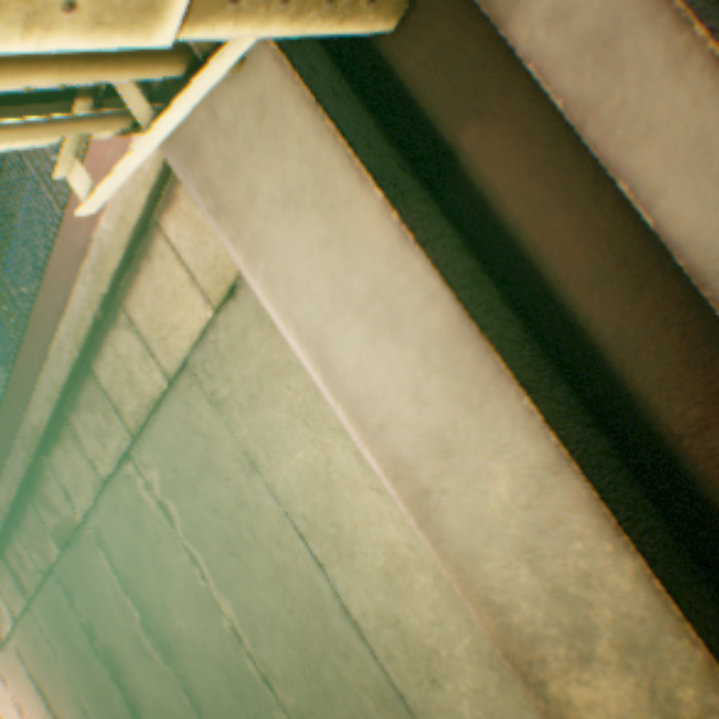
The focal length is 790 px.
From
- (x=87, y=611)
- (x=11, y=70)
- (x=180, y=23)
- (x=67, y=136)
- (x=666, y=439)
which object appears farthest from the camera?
(x=87, y=611)

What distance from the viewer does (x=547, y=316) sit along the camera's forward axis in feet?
13.7

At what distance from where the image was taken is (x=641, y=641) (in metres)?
3.86

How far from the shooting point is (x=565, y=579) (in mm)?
4072

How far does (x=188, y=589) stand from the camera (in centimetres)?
869

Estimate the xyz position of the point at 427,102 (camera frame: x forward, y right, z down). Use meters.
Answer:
(4.33, 0.34, -1.31)

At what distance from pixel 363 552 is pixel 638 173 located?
4.06 metres

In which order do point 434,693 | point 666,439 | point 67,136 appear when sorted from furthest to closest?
point 434,693, point 67,136, point 666,439

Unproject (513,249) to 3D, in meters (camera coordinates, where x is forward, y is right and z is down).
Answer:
(4.21, 0.78, -0.53)

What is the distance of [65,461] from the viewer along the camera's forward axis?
983 centimetres

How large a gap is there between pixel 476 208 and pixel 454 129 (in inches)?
16.2

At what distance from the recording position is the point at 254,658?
810cm

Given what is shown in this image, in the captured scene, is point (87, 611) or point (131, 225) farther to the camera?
point (87, 611)

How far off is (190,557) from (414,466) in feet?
15.5

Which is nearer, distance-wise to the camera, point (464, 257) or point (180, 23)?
point (180, 23)

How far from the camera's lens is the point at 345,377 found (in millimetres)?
4765

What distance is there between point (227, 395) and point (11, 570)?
8.06 m

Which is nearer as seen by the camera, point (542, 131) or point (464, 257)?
point (542, 131)

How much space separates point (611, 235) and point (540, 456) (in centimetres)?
110

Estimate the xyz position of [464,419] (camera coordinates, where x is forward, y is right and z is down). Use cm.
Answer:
(424, 55, 35)

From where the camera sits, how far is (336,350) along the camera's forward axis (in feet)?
15.6

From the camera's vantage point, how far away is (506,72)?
4.00 metres

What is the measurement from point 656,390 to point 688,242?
89cm
